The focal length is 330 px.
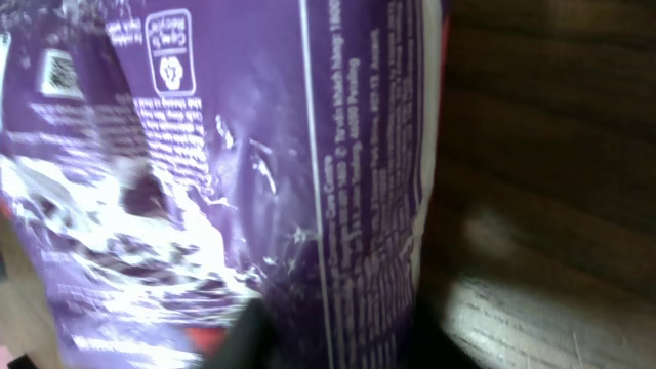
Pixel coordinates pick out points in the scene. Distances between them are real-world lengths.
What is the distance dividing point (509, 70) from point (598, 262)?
4.9cm

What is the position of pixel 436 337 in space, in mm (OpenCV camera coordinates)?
(20, 28, 61)

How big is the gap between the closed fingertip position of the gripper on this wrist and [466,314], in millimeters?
42

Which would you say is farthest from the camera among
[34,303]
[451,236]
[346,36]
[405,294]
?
[34,303]

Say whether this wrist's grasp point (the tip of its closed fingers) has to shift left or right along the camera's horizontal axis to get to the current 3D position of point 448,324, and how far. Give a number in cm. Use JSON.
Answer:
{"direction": "right", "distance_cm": 3.8}

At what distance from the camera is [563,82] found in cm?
7.1

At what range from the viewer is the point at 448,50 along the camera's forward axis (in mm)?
82

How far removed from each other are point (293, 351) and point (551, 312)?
0.066 metres

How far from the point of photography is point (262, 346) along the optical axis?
68 millimetres

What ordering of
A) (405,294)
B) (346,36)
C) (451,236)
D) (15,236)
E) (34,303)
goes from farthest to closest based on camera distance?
(34,303)
(15,236)
(451,236)
(405,294)
(346,36)

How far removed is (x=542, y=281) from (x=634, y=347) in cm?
2.2

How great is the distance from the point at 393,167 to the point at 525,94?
0.039 m

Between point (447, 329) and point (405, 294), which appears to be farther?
point (447, 329)

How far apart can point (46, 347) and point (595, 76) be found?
53.7 centimetres

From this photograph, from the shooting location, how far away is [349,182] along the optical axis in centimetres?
6.0

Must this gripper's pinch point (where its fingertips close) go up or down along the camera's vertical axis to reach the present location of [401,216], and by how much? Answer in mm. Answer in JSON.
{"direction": "up", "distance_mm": 28}

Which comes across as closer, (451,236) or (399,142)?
(399,142)

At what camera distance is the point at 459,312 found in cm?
9.8

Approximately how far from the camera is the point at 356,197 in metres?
0.061

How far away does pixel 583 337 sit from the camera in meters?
0.082

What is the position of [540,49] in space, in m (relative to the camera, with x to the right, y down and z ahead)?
(0.047, -0.029, 0.072)

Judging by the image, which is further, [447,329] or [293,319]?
[447,329]

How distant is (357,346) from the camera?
0.224 ft

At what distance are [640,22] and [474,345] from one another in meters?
0.088

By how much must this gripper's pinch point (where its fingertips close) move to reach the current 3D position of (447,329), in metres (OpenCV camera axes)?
(0.038, 0.010, 0.007)

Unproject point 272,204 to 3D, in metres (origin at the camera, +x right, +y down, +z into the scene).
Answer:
(-0.010, 0.004, 0.065)

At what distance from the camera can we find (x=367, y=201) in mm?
63
